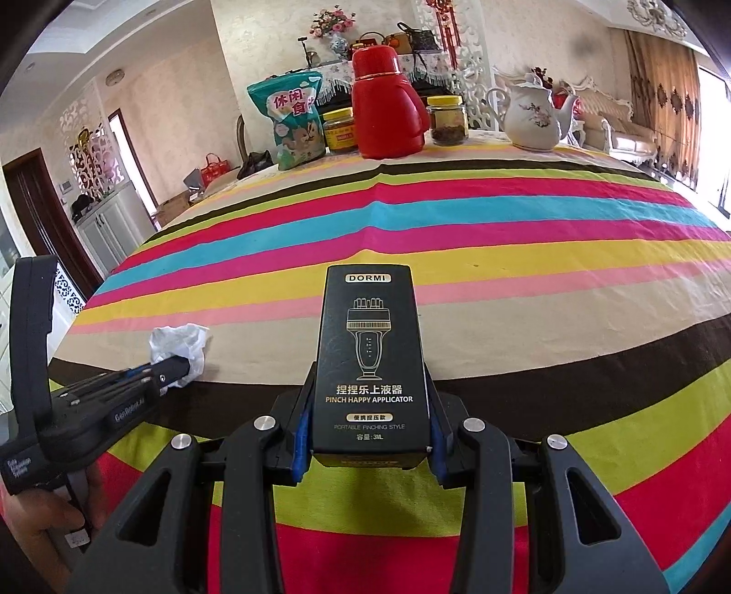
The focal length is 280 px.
Prompt: Which has more distance from the camera: the black DORMI applicator box at 373,361 or the snack bag at 293,124? Reply in plain English.
Response: The snack bag is the more distant one.

Prompt: What's the distance to the yellow-lidded jar at 341,130 from the camera position? Reply in plain English.
Response: Estimated at 54.2 cm.

Prompt: What's the distance between the spot at pixel 311,226 and the white teapot at 535,114? Reply in plain English.
Response: Looks like 47.1 cm.

Prompt: Kindly provide the distance between the tissue at 181,343 and the black DORMI applicator box at 373,361. Reply in plain English.
Response: Just about 16.7 cm.

